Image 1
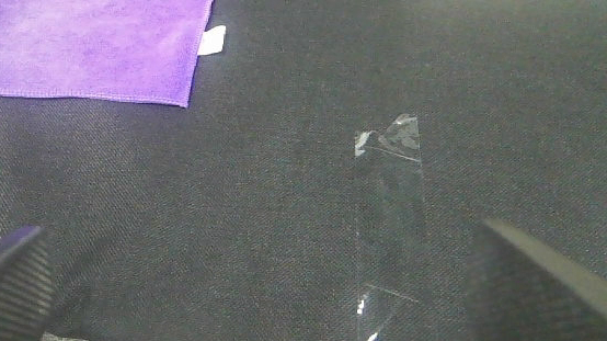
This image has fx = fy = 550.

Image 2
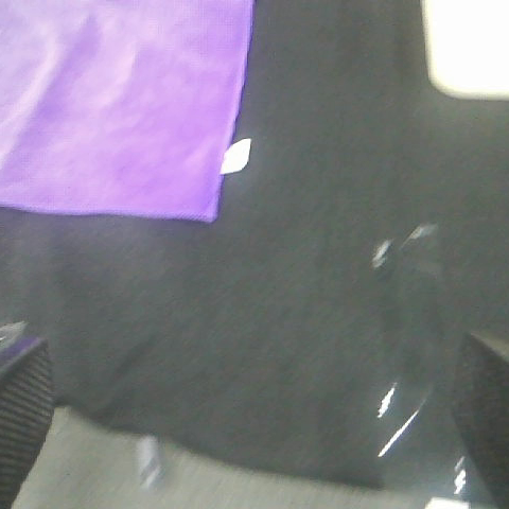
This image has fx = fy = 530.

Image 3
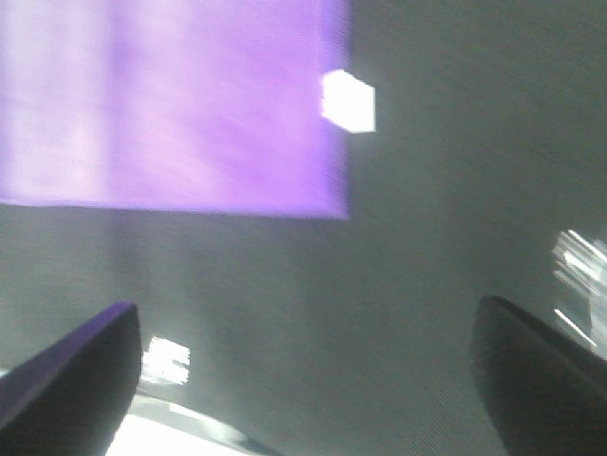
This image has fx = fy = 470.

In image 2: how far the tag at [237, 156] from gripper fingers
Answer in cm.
Roughly 33.8 cm
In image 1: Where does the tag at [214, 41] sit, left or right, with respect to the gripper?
Left
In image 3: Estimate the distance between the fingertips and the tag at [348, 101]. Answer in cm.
Roughly 18.7 cm
